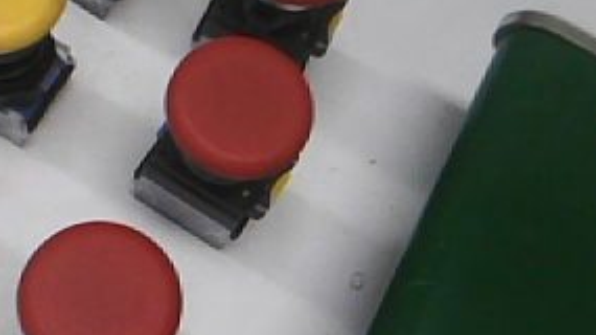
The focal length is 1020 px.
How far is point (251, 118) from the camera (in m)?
0.257
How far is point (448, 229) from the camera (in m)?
0.265
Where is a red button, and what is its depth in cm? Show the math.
Pixel: (97, 292)
Edges: (17, 302), (180, 302)
Span in the image = 180 - 17 = 163 px
True span ~ 3.7 cm
Distance = focal length * true span / span in the image = 1020 * 3.7 / 163 = 23.2 cm
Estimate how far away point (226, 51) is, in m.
0.261
